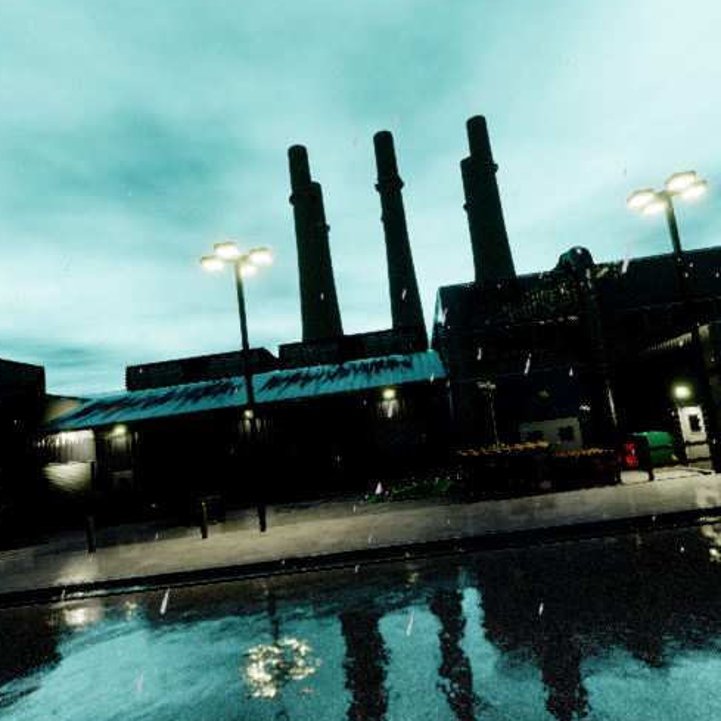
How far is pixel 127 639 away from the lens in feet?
27.0

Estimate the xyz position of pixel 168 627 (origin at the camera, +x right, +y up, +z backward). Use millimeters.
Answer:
(-3436, -4867, -8510)

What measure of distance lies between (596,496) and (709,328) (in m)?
6.94

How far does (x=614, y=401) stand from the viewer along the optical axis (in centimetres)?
2161

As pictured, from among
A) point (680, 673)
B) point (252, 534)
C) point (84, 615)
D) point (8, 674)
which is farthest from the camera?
point (252, 534)

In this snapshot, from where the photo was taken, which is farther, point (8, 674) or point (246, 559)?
point (246, 559)

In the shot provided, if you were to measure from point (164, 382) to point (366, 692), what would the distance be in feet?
116

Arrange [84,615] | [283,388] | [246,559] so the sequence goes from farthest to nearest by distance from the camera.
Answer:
[283,388]
[246,559]
[84,615]

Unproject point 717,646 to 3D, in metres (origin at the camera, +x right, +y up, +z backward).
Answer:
(4.10, -3.30, -4.98)

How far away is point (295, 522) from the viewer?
1806cm

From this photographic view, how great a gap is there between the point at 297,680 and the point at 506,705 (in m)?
2.64

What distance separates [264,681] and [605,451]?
547 inches

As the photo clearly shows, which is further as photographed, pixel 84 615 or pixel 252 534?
pixel 252 534

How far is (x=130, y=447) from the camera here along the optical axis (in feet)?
109

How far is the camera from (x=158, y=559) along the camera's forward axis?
13.7 m

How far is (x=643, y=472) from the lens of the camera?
18399 millimetres

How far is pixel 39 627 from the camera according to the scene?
971 centimetres

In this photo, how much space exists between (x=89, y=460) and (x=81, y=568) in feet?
69.1

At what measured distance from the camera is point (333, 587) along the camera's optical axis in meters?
9.41

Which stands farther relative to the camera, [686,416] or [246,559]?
[686,416]

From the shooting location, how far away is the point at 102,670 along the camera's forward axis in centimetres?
705

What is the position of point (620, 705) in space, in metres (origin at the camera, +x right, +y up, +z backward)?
(2.52, -3.36, -4.23)

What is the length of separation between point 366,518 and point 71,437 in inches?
962
